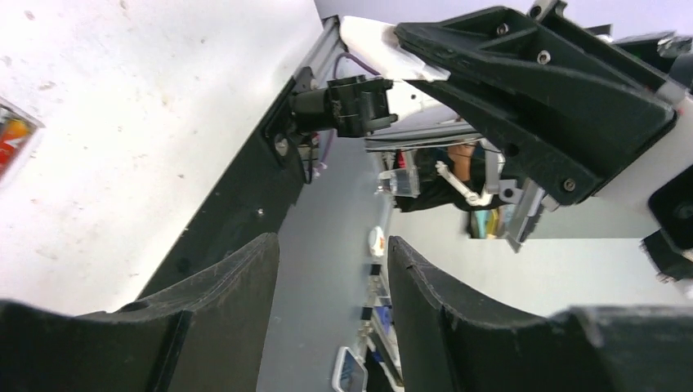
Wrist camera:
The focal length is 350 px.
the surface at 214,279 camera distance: 0.092 m
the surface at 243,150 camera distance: 0.432 m
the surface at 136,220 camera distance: 0.295 m
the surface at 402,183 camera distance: 0.990 m
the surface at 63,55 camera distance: 0.248 m
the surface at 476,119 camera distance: 0.179 m
